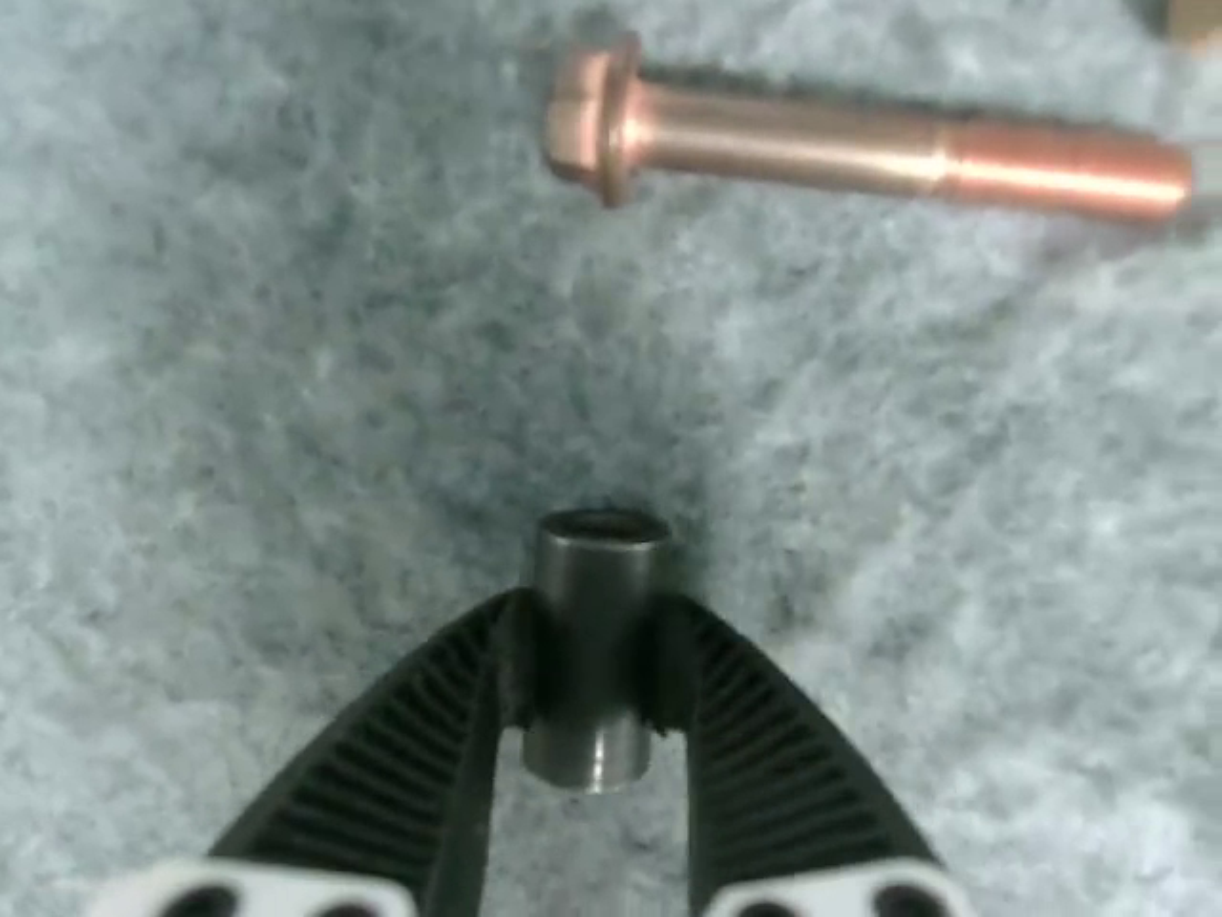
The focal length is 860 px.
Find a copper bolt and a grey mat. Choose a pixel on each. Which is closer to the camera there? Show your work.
Copper bolt: at (858, 149), depth ≈ 9.9 cm
Grey mat: at (231, 384), depth ≈ 12.6 cm
Depths: 9.9 < 12.6
Closer to the camera: copper bolt
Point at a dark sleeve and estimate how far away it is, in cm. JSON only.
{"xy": [596, 661], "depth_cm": 11.2}
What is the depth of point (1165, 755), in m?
0.112
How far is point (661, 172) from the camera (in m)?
0.111
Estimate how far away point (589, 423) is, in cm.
11.8
